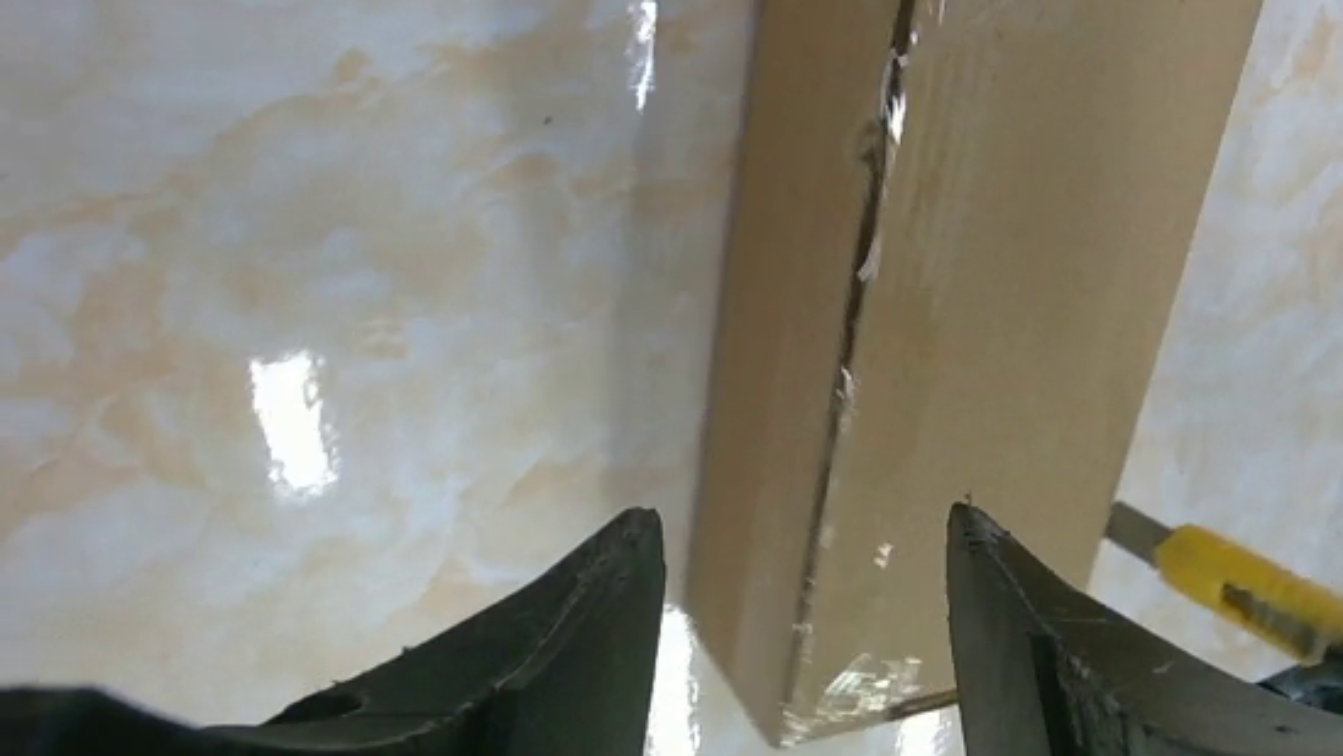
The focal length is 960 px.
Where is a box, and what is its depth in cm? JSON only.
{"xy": [996, 67], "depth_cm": 17.2}
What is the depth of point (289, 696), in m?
0.211
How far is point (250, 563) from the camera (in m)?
0.196
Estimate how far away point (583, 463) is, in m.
0.225
